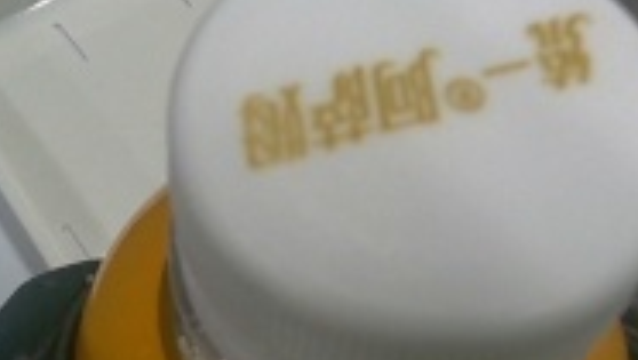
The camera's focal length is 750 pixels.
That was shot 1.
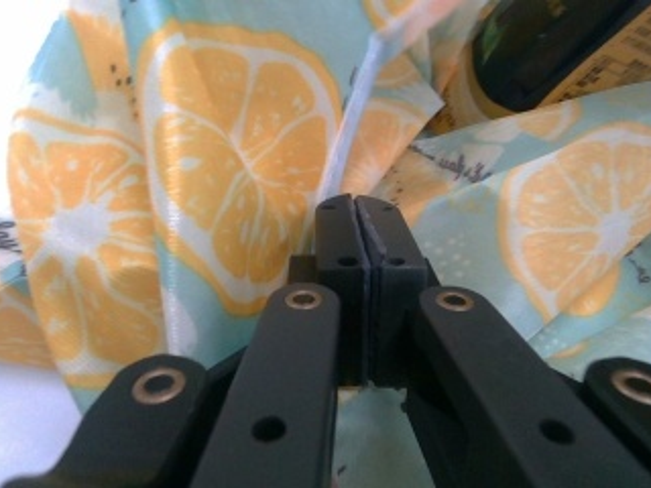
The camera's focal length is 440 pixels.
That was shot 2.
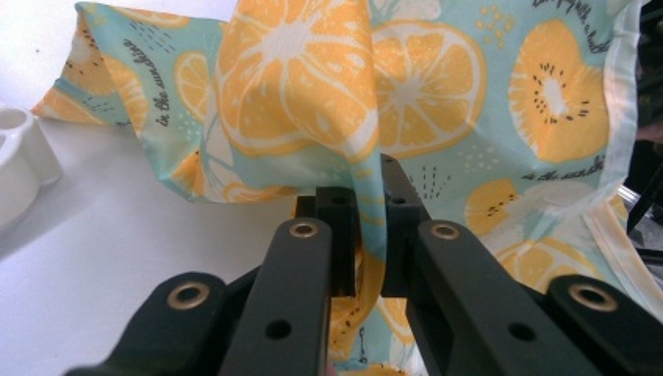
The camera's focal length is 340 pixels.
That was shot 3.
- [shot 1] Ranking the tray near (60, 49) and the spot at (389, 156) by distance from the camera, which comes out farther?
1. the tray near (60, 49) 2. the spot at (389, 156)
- 1
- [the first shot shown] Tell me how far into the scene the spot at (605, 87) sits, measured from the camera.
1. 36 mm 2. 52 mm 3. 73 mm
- 2
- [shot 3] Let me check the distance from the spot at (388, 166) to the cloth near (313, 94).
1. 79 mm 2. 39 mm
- 2
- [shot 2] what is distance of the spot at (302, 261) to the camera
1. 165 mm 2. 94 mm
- 2
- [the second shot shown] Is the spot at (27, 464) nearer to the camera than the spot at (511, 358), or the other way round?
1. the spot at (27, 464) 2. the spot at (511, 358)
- 2
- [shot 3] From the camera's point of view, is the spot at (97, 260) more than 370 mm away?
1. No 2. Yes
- 1
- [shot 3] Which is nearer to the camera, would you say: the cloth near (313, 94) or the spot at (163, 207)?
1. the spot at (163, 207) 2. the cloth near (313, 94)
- 2
